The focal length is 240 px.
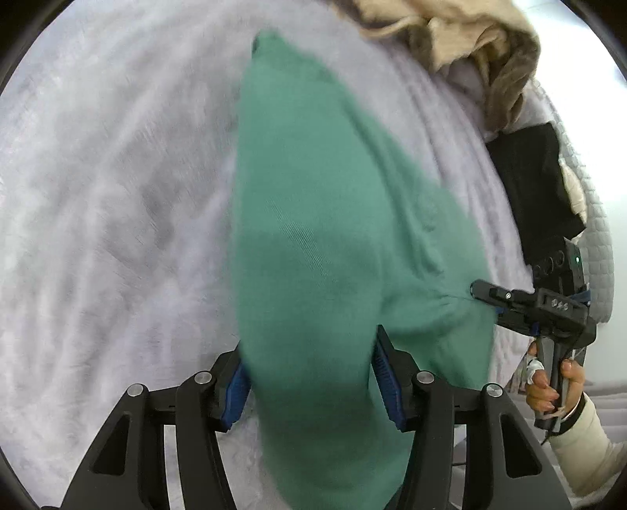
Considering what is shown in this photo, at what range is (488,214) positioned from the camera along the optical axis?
1.277ft

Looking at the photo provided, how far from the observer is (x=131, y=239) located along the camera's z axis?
0.562ft

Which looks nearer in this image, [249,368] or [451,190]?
[249,368]

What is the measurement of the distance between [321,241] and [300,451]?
0.115m

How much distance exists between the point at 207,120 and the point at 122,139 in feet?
0.322

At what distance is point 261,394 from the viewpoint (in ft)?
0.345

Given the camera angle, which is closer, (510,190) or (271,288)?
(271,288)

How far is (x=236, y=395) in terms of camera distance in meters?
0.083

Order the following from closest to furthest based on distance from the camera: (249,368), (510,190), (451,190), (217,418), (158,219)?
(217,418), (249,368), (158,219), (451,190), (510,190)

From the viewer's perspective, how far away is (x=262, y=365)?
4.11 inches

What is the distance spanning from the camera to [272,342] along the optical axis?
0.106m

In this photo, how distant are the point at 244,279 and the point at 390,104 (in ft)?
1.037

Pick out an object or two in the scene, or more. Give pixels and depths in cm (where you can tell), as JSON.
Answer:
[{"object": "green garment", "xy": [313, 235], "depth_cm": 11.5}, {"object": "black garment", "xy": [537, 176]}, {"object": "pale lilac plush blanket", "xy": [117, 204], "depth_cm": 16.6}]

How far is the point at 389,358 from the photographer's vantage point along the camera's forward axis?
95mm

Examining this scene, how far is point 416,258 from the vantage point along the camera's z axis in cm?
22.6

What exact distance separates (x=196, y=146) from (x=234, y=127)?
0.154 ft

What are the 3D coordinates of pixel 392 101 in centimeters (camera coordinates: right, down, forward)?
(11.4, -23.8, 27.8)

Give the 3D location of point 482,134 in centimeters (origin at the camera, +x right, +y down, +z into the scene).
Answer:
(46.6, -36.2, 47.2)
